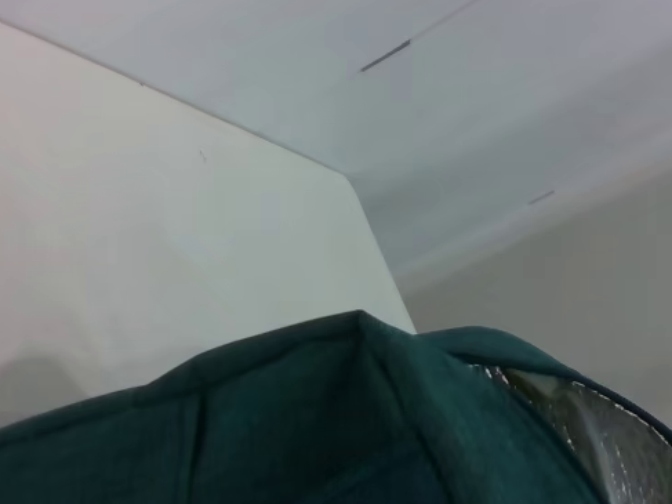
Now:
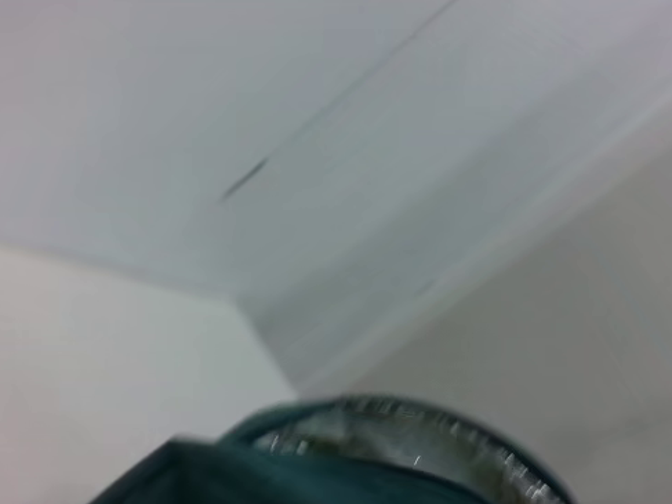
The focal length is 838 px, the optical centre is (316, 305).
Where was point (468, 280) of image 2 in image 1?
[589, 195]
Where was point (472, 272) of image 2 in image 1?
[596, 187]
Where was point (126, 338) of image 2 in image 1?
[241, 199]
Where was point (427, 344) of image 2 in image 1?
[530, 253]
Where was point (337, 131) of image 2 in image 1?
[498, 15]
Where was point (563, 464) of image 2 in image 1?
[644, 399]
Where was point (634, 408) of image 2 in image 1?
out of view
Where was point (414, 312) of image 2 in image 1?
[525, 218]
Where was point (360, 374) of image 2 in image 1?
[455, 271]
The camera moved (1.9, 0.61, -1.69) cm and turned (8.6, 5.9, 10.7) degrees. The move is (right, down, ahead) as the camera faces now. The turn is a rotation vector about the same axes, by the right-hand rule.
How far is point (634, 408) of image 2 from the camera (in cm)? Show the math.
Match in image 1: out of view, so can't triangulate
Depth ≈ 154.3 cm
